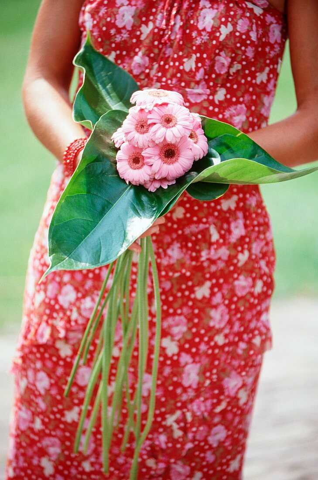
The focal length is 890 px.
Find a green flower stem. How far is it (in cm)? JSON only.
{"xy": [107, 361], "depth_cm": 143.2}
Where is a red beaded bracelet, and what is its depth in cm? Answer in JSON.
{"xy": [72, 155], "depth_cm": 138.0}
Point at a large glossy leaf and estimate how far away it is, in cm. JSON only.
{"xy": [105, 205], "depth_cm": 123.6}
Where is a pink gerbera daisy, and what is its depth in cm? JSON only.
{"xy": [155, 97], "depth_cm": 128.1}
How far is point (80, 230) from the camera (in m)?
1.187
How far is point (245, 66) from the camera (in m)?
1.525
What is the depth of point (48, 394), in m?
1.569
